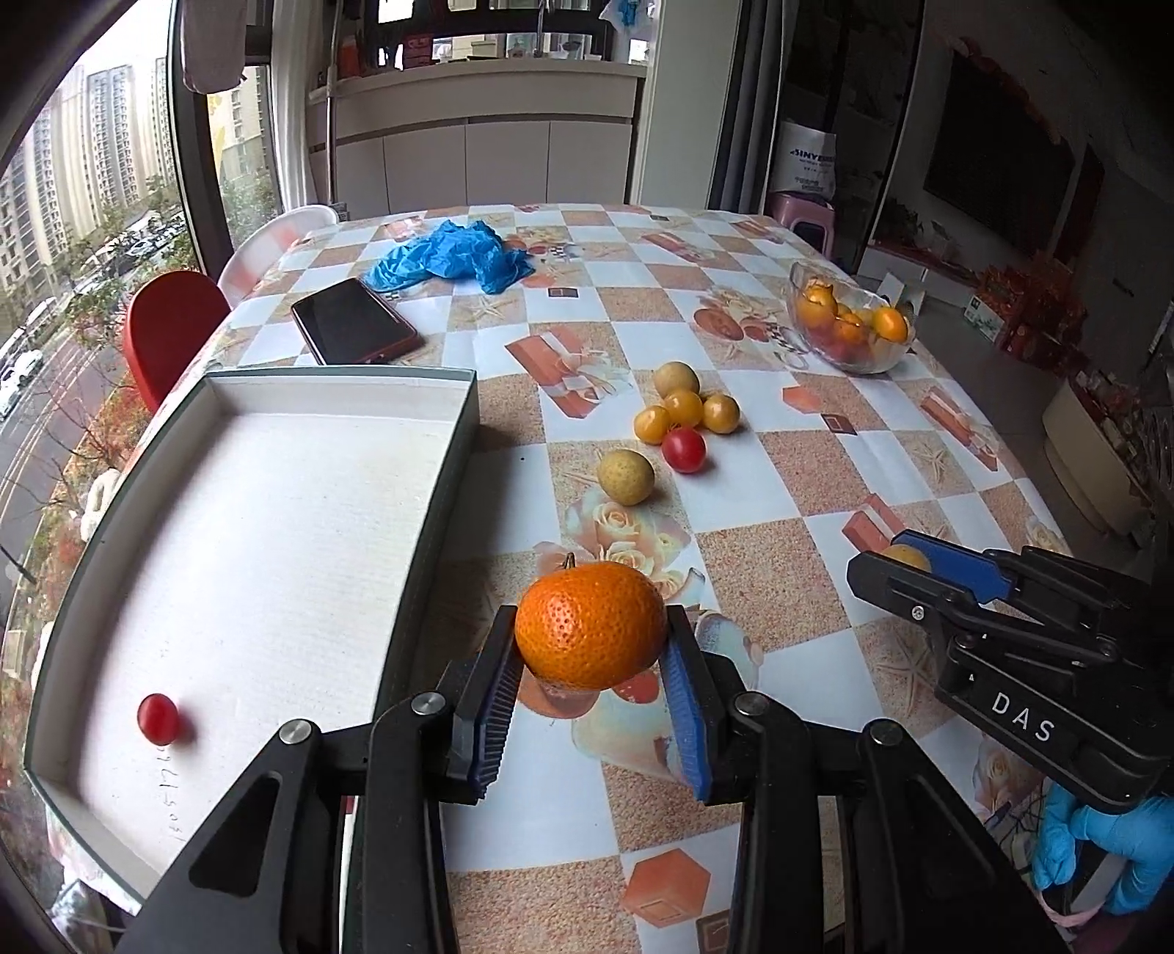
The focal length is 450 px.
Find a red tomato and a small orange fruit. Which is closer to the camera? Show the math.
Red tomato: pixel (682, 448), depth: about 22.6 cm
Small orange fruit: pixel (588, 627), depth: about 9.8 cm
Compare the depths: 9.8 < 22.6
Closer to the camera: small orange fruit
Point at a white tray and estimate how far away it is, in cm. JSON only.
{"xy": [254, 574], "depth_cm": 17.2}
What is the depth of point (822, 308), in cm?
29.5
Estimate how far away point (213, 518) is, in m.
0.187
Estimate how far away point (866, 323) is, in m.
0.340
